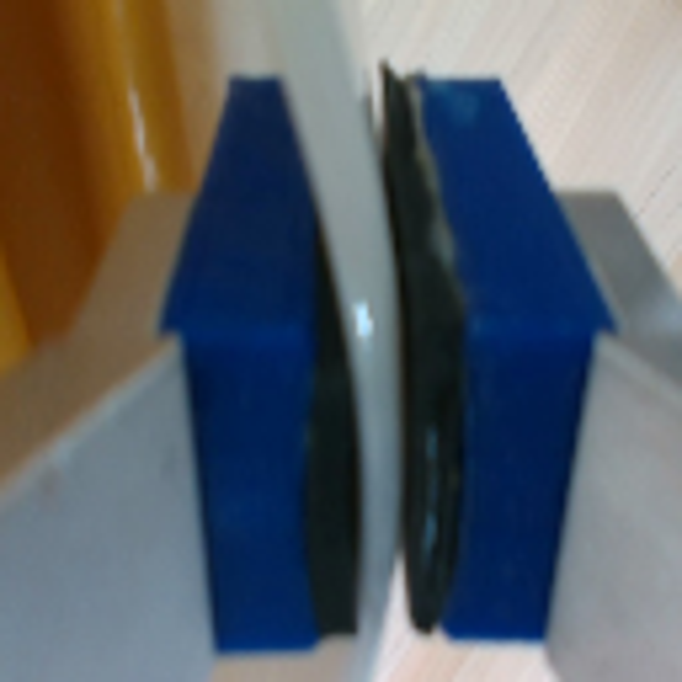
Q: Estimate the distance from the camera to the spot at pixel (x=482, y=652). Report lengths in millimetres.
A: 385 millimetres
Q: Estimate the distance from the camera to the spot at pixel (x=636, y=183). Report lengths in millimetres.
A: 308 millimetres
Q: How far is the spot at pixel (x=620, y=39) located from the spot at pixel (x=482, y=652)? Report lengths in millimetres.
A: 256 millimetres
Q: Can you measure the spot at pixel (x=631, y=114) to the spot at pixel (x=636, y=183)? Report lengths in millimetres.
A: 25 millimetres
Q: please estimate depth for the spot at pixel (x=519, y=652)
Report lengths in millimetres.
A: 389 millimetres
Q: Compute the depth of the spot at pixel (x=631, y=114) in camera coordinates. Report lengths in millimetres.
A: 297 millimetres
